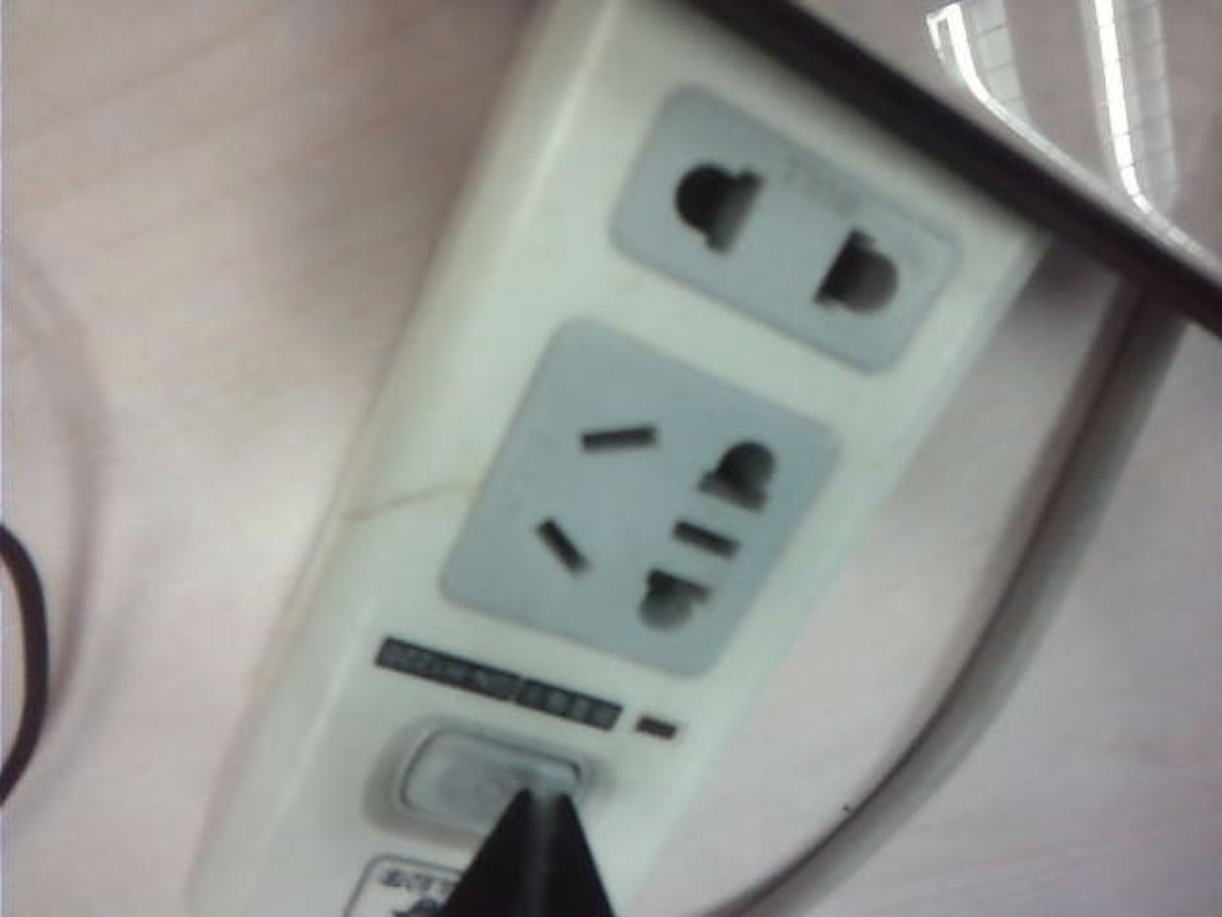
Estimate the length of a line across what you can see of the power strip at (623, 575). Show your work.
Actual size: about 5.5 cm
Edge pixels: (373, 418), (772, 669)
Apparent size = sqrt((772 - 373)^2 + (669 - 418)^2) = 471 px
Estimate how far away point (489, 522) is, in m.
0.09
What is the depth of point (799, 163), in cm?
8.1
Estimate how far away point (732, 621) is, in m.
0.10
